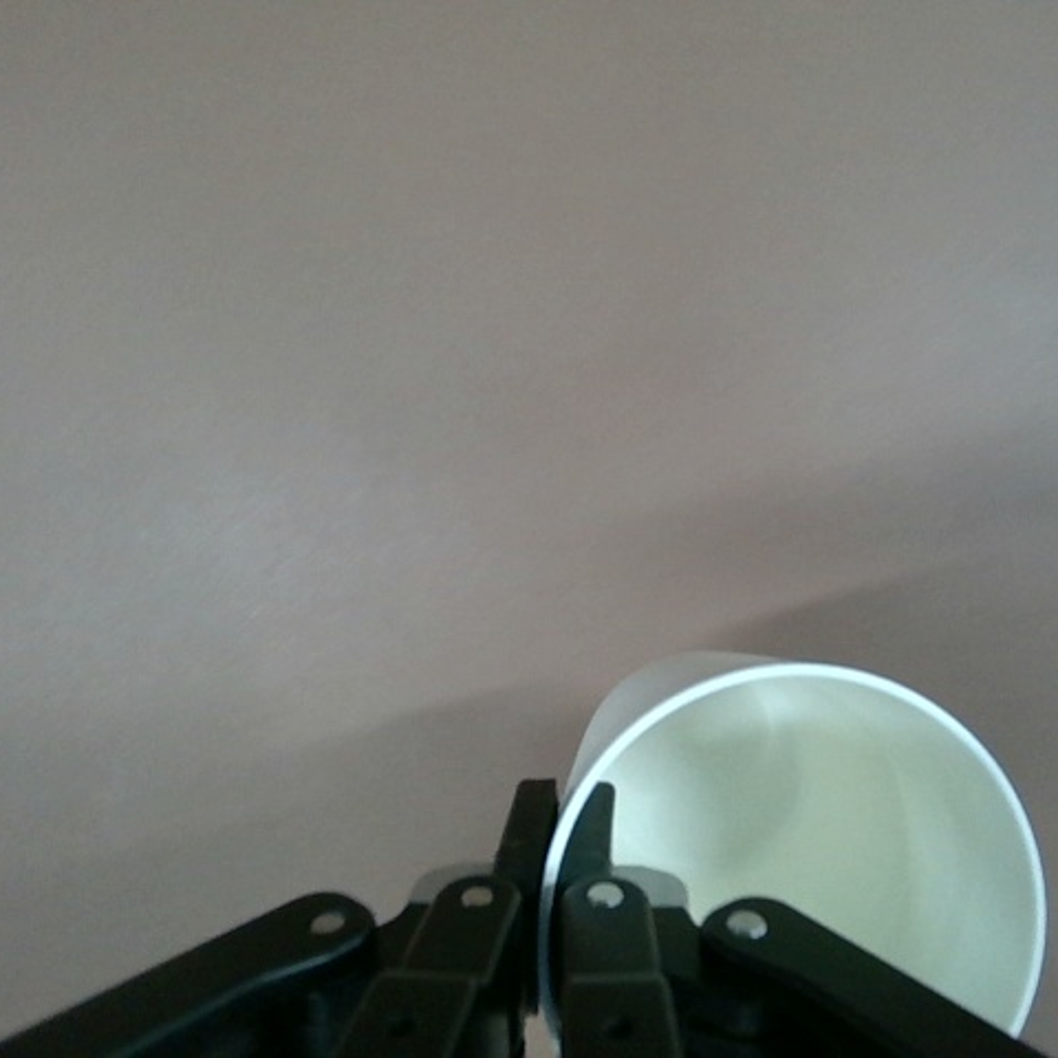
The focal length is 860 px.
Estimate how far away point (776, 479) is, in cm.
29.2
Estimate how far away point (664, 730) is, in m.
0.209
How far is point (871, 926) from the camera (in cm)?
17.8
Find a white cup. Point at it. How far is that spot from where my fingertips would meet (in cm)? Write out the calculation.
Where the fingertips would meet: pixel (561, 861), depth ≈ 16.4 cm
White cup: pixel (816, 787), depth ≈ 20.1 cm
Ahead = object depth - fingertip depth = 20.1 - 16.4 = 3.7 cm
Right of the fingertips ≈ 5.8 cm
Down from the fingertips ≈ -0.4 cm
Distance = √(ahead² + right² + down²) = √(3.7² + 5.8² + (-0.4)²) = 6.9 cm
